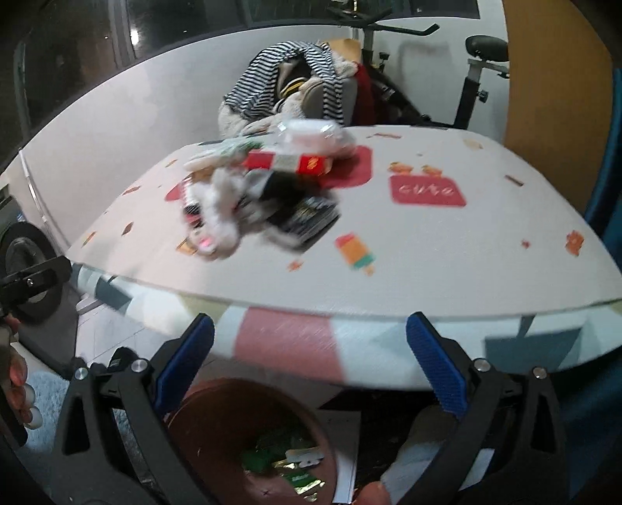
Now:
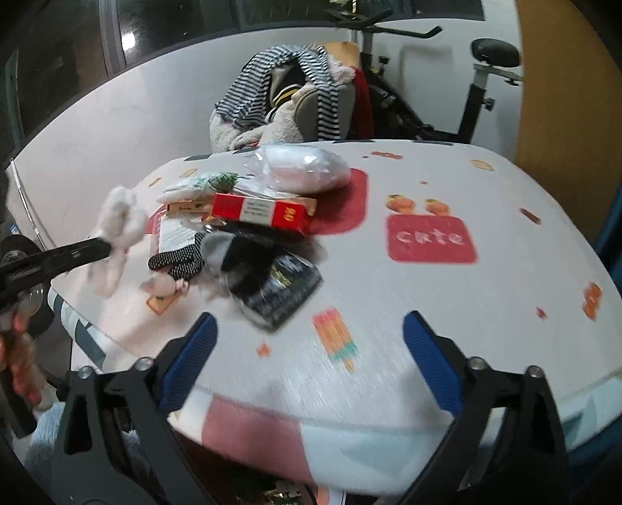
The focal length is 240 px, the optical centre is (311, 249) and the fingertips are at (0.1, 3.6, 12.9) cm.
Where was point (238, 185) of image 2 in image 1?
[264, 150]
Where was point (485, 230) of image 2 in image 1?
[473, 187]
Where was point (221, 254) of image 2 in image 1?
[261, 186]
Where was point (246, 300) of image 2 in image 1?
[280, 226]
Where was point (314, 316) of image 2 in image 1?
[336, 239]
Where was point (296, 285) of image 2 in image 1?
[319, 217]
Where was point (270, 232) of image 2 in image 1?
[296, 179]
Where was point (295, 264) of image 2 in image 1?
[317, 203]
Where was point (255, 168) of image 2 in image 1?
[278, 138]
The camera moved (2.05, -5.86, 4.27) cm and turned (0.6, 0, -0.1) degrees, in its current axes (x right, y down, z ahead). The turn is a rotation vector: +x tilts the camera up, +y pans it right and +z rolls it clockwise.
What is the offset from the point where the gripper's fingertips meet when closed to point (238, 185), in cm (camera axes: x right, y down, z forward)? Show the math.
Match in image 1: (264, 150)
Lens distortion: too large to triangulate
Estimated depth ~ 27.8 cm
Right of the camera ~ -8.9 cm
Down from the camera ~ -7.8 cm
Offset = (right, down, depth) - fingertips = (-8.9, -7.8, 27.8) - (0.1, 3.6, 12.9) = (-9.0, -11.4, 14.9) cm
Between the fingers? no
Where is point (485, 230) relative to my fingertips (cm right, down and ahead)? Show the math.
Match in image 1: (473, 187)
Lens distortion: too large to triangulate
Estimated depth ~ 21.8 cm
Right of the camera ~ 19.7 cm
Down from the camera ~ -2.1 cm
Offset = (right, down, depth) - fingertips = (19.7, -2.1, 21.8) - (0.1, 3.6, 12.9) = (19.6, -5.7, 8.9) cm
Between the fingers? no
